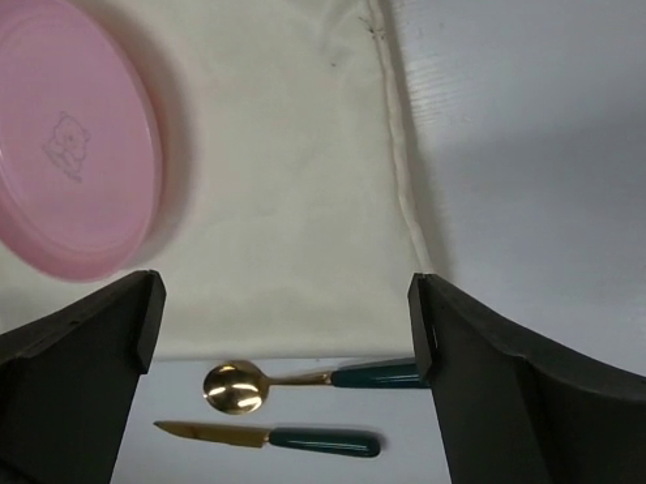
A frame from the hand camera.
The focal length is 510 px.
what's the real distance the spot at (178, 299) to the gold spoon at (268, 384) ~0.087 m
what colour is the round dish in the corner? pink
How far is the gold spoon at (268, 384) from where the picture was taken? ~0.356 m
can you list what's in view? there's a pink plate or shallow dish, a cream cloth, a spoon, a knife, and two dark gripper fingers, all over a pale surface.
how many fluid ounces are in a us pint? 16 fluid ounces
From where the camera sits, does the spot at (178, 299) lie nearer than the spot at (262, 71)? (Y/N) N
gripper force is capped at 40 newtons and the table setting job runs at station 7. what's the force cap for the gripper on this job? the gripper force is capped at 40 newtons.
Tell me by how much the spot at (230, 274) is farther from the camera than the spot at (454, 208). ~0.069 m
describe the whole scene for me a cream cloth is spread on a pale surface, with a pink dish that has a small animal drawing on it at the upper left. below the cloth lie a gold spoon and a gold knife, both with dark green handles. two dark gripper fingers reach in from the left and right sides.
